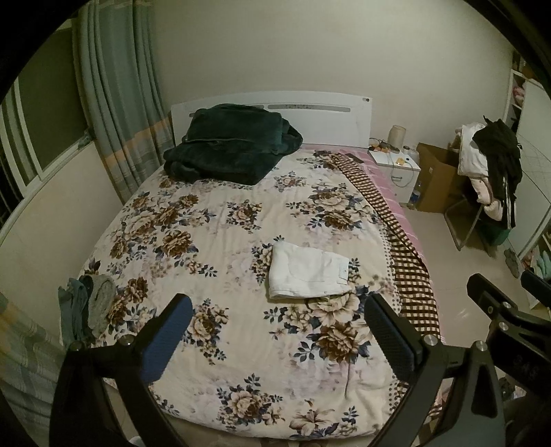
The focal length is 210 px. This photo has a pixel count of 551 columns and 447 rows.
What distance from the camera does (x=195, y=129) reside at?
1449 millimetres

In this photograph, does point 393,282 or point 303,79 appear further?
point 303,79

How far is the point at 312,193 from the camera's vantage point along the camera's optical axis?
1.378 metres

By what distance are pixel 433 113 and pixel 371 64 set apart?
3.025ft

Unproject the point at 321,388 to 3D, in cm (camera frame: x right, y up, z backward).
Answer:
(14.4, -55.1, -59.4)

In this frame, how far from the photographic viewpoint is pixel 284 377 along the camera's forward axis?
2.057 ft

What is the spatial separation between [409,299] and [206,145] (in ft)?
5.313

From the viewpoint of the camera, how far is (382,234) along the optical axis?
1.097 meters

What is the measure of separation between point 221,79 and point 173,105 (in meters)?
0.588

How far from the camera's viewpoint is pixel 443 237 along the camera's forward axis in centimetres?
189.5

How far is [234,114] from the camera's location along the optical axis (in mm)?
1520

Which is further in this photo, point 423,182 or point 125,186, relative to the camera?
point 423,182

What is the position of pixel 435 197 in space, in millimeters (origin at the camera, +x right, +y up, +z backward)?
(1822, 436, -1958)

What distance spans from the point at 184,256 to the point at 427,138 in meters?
2.696

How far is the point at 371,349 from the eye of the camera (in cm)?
67.4

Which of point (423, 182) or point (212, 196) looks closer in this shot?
point (212, 196)

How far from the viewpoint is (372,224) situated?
115.6 cm
